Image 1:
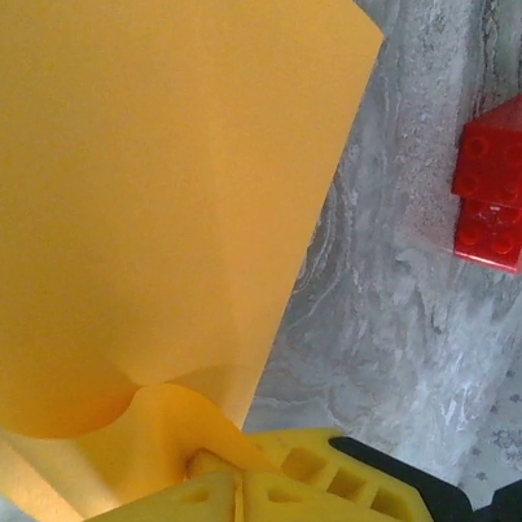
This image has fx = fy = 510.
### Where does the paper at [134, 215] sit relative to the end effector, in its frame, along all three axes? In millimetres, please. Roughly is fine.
Left: 20 mm, up: 45 mm and forward: 29 mm

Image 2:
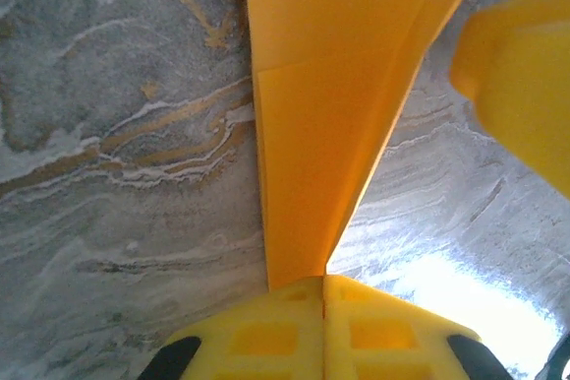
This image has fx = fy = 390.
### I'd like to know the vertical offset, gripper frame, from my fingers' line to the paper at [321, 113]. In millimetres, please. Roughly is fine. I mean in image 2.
Up: 43 mm

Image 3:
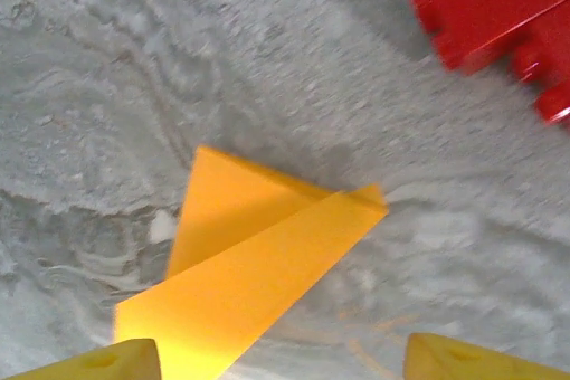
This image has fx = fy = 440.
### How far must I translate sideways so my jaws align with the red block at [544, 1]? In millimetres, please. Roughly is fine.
Right: 73 mm

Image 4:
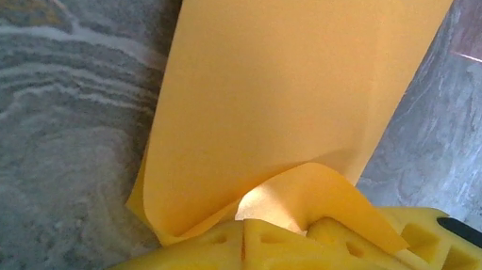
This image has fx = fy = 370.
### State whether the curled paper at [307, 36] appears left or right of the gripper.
Right

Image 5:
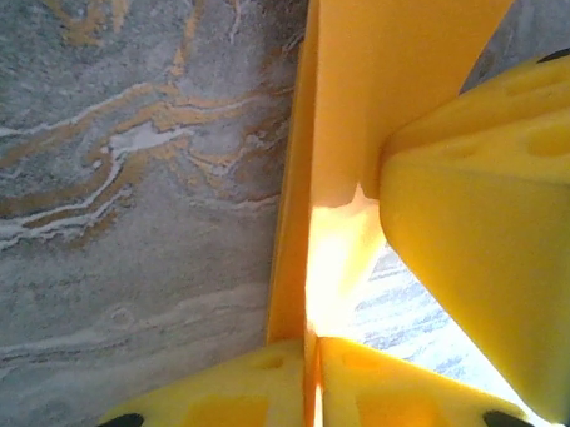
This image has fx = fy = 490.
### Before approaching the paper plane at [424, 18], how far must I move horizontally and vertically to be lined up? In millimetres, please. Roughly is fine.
Right: 18 mm and up: 61 mm

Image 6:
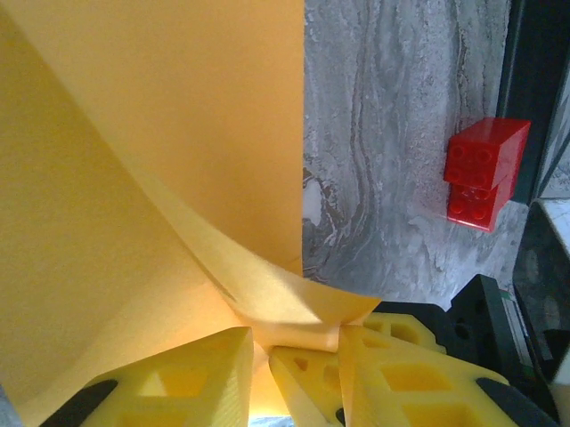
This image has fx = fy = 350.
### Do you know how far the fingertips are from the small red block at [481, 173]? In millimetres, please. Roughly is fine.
193 mm

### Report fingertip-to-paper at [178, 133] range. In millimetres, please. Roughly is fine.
62 mm

